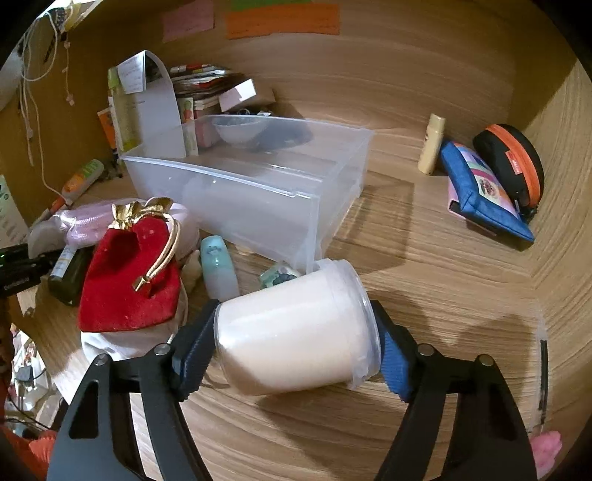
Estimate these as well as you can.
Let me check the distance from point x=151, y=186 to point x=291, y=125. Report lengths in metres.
~0.180 m.
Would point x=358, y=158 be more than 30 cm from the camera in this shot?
No.
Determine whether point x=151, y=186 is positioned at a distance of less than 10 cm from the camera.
No.
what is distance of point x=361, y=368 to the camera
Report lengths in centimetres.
~8.2 cm.
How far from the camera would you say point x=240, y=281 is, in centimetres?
~17.4 cm.
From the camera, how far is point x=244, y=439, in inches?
~3.6 in.
